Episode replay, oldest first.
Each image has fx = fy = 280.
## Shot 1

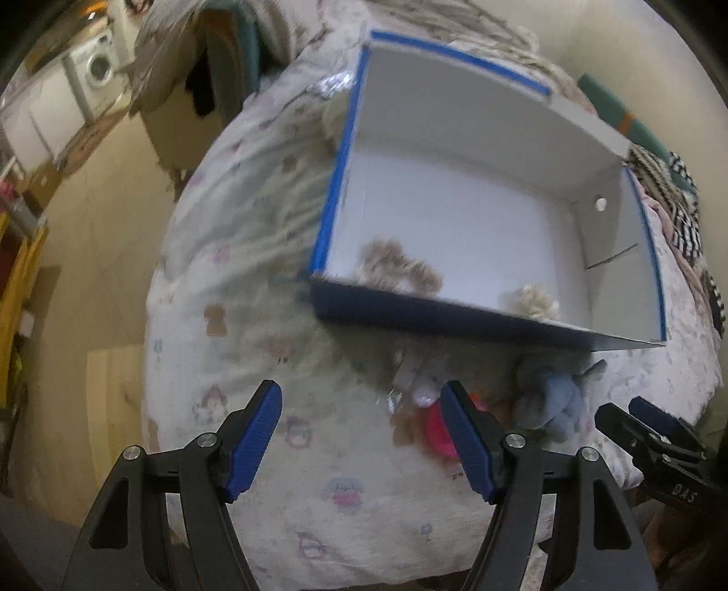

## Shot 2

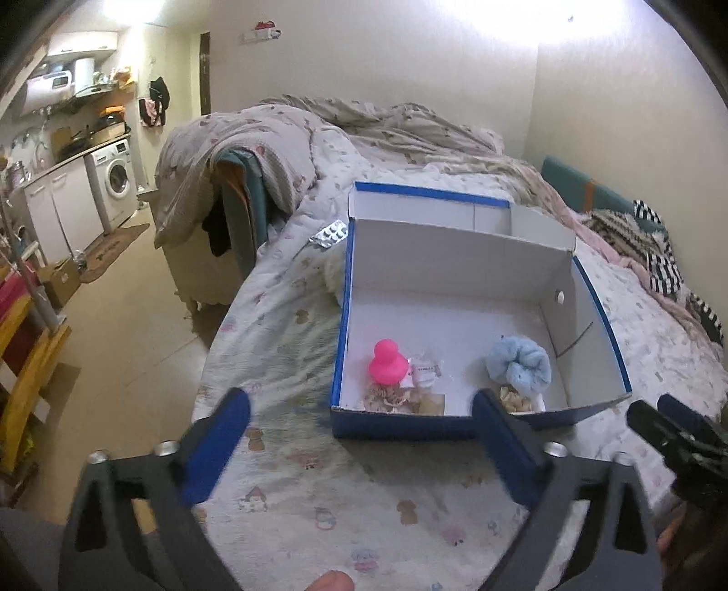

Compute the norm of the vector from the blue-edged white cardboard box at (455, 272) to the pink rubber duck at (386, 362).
about 6.6 inches
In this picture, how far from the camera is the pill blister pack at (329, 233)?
about 23.6 inches
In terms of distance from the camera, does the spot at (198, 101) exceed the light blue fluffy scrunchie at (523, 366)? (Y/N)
Y
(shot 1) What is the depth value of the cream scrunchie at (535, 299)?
about 9.3 inches
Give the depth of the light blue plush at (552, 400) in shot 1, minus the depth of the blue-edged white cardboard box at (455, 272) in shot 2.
-7.9 inches
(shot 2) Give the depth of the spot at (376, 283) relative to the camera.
about 16.0 inches
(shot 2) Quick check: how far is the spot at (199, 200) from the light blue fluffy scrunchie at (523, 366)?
about 26.9 inches
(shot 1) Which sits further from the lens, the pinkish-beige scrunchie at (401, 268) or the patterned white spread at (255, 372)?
the pinkish-beige scrunchie
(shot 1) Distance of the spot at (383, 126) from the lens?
about 10.3 inches
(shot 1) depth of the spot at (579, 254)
about 11.2 inches
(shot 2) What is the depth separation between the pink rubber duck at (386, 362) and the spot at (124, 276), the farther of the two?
about 37.0 inches
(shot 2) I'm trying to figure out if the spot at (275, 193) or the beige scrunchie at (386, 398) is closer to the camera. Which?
the beige scrunchie at (386, 398)
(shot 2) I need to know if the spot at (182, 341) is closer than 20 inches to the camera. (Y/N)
N
